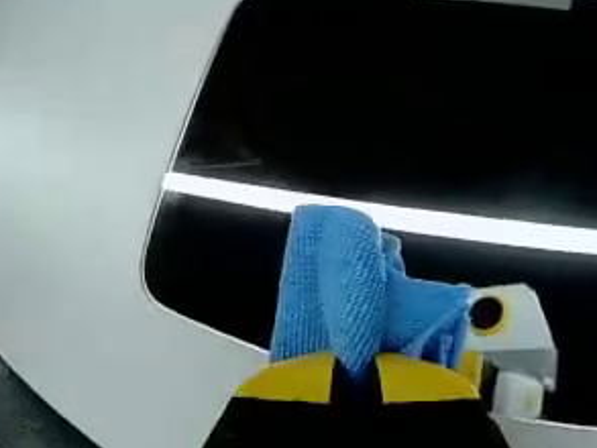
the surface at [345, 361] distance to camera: 10.3 centimetres.
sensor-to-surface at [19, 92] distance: 26.4 centimetres.
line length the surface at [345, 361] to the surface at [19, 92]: 30.3 centimetres.
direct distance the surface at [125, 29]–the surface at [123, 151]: 8.6 centimetres.
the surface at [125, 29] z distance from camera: 22.4 centimetres.
